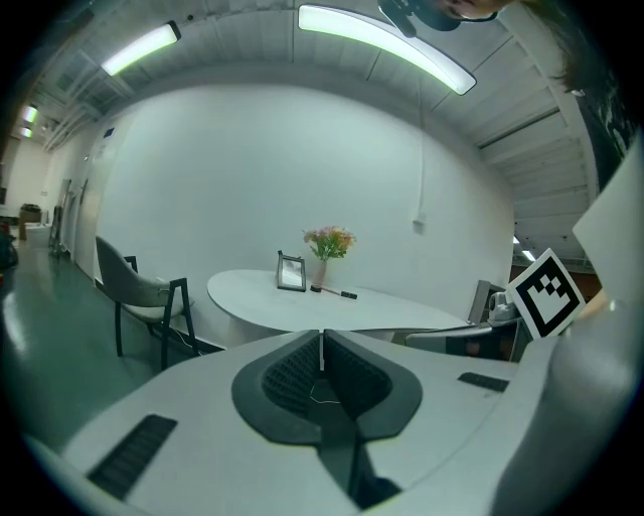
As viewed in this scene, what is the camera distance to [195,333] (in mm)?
873

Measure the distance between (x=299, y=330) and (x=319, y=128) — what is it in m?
1.210

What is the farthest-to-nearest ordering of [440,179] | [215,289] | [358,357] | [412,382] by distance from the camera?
[440,179] > [215,289] > [358,357] > [412,382]

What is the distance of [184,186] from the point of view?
0.808m

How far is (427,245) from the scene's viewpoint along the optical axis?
1039 mm

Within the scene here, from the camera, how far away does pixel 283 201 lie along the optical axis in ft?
2.940

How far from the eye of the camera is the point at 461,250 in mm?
1097

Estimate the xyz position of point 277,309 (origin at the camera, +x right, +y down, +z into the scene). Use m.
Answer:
(-0.117, 0.145, 0.390)

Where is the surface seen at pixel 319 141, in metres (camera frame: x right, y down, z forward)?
(-0.008, -0.782, 0.896)

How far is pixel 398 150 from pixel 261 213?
112.6 cm

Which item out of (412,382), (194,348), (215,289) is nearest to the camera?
(412,382)

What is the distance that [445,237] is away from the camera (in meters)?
1.062

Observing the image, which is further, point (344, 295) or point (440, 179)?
point (440, 179)

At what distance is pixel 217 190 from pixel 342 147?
2.913ft

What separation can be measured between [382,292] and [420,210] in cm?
68.7

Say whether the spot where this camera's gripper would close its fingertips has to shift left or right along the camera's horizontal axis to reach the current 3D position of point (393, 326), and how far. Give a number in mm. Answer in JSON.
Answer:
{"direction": "right", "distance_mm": 235}

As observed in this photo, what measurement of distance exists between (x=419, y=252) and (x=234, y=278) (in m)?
1.186

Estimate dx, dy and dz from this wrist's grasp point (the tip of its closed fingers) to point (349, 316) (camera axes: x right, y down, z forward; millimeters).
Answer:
(84, 141, 353)

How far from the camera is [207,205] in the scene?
0.839m

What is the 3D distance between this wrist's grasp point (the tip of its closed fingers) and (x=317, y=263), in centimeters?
82.9

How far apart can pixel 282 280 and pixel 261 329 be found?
292 mm

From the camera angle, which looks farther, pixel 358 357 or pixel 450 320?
pixel 450 320

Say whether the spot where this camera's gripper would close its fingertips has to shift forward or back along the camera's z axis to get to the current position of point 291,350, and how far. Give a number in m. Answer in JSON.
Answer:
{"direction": "back", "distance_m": 0.035}

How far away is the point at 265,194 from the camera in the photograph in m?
0.880

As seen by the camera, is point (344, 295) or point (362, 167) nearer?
point (344, 295)

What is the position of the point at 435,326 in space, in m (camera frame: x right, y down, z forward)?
(0.467, 0.285, 0.504)

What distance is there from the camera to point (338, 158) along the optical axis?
919 mm
